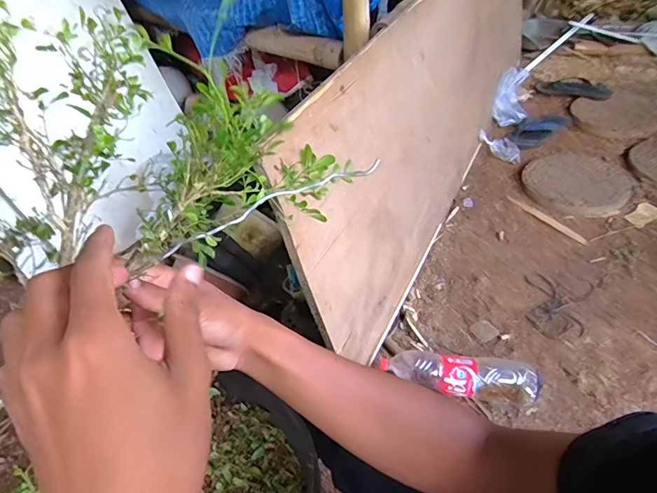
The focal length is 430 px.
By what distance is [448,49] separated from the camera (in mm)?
1124

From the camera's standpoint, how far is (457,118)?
1.323 meters

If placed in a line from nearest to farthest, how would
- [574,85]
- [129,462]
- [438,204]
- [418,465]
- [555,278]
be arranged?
[129,462] < [418,465] < [555,278] < [438,204] < [574,85]

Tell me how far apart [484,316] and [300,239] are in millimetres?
612

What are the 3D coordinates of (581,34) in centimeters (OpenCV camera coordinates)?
(114.3, -95.6, 194.0)

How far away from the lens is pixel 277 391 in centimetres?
37.9

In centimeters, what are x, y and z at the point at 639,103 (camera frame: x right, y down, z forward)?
(112.0, -51.5, 154.6)

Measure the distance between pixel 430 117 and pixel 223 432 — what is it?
0.907 meters

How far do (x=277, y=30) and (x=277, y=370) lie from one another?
0.957 metres

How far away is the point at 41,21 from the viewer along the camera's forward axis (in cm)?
110.3

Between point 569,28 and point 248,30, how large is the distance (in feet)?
5.329

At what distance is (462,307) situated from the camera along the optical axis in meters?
1.086

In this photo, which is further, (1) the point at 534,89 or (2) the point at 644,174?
(1) the point at 534,89

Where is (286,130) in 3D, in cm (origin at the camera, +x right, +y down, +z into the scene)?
(-5.8, -16.0, 59.4)

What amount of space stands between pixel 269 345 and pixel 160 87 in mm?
1260

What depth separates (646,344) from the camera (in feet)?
3.010

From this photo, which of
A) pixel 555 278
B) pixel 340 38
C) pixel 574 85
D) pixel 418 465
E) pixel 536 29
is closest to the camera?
pixel 418 465

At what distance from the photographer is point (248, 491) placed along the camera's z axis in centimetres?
40.2

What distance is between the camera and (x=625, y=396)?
86.5 cm

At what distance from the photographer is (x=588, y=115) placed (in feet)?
5.093

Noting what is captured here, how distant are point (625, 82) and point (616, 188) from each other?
0.723m

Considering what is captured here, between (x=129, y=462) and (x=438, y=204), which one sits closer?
(x=129, y=462)
